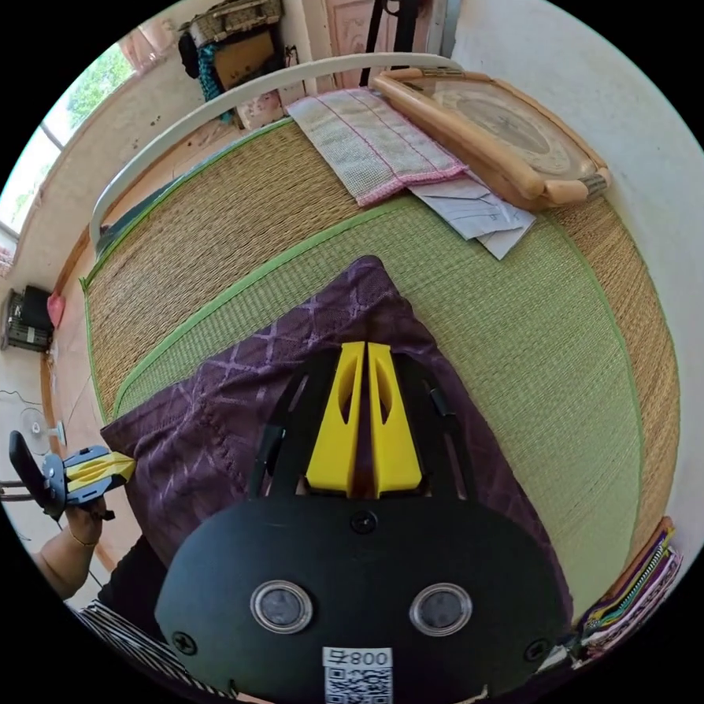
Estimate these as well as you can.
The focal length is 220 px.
The photo places the spot at <233, 320> at a depth of 20.8 centimeters.
From the lens, the spot at <480, 344> is about 19.1 centimeters away.
The spot at <279, 238> is at a depth of 21.9 centimeters.
From the viewpoint of this photo, the spot at <546, 261> is 19.3 centimeters away.
The depth of the spot at <292, 271> is 21.1 centimeters.
